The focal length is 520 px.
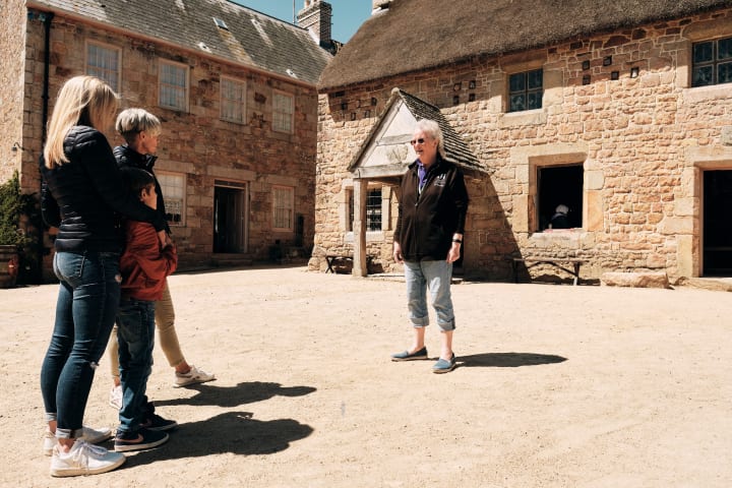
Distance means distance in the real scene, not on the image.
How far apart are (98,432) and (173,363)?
93 cm

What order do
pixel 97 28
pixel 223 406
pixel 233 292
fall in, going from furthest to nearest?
pixel 97 28
pixel 233 292
pixel 223 406

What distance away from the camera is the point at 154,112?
1487cm

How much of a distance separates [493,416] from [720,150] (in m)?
8.80

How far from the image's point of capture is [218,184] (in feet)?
54.5

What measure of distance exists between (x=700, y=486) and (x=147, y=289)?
8.91ft

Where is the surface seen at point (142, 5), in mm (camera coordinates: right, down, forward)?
(-6531, -6978, 15141)

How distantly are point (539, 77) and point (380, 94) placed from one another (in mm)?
3960

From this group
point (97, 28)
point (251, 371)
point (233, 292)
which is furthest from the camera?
point (97, 28)

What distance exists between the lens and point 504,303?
7.50 metres

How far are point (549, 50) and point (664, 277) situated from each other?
17.0 feet

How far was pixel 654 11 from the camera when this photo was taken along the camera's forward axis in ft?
31.6

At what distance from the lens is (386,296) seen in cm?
849

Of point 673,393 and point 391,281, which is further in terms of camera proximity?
point 391,281

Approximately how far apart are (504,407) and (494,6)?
11.5 meters

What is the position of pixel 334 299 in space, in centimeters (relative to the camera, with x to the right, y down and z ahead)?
(-49, 88, 820)

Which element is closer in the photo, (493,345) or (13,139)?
(493,345)

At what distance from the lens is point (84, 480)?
7.64ft

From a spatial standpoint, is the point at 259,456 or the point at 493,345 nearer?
the point at 259,456

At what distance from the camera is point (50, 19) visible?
1265 cm

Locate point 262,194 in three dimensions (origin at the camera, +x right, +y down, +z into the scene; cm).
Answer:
(-348, -166, 1745)

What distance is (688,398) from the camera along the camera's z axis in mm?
3275

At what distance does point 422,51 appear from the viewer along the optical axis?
12.6 meters
